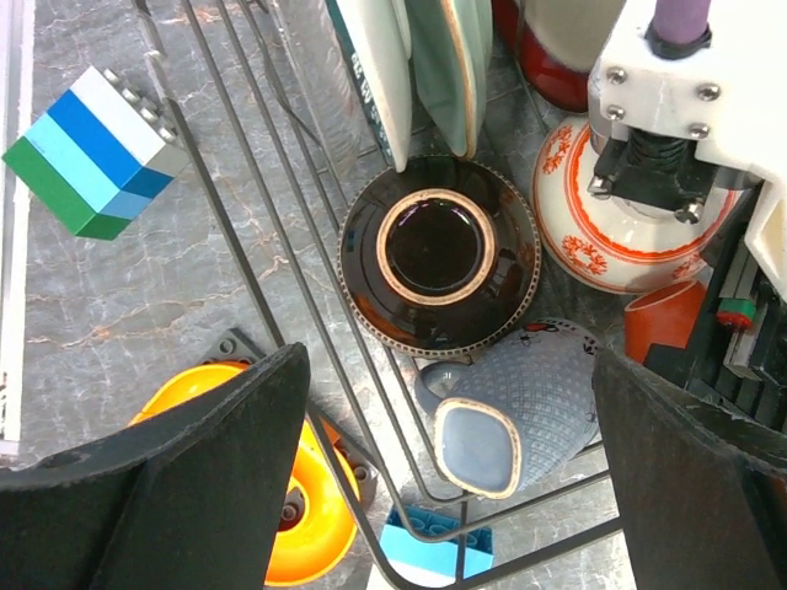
Operator: Can you estimate how wide the dark plate actually is?
a) 10.0 cm
b) 21.7 cm
Robot: a)
Operator: In terms of distance to the camera, which is greater: the orange cup located at column 663, row 312 or the grey-blue mug?
a) the orange cup
b) the grey-blue mug
Robot: a)
Operator: Depth to the dark plate, please.
a) 24.0 cm
b) 64.4 cm
c) 39.3 cm
d) 105.5 cm
Robot: a)
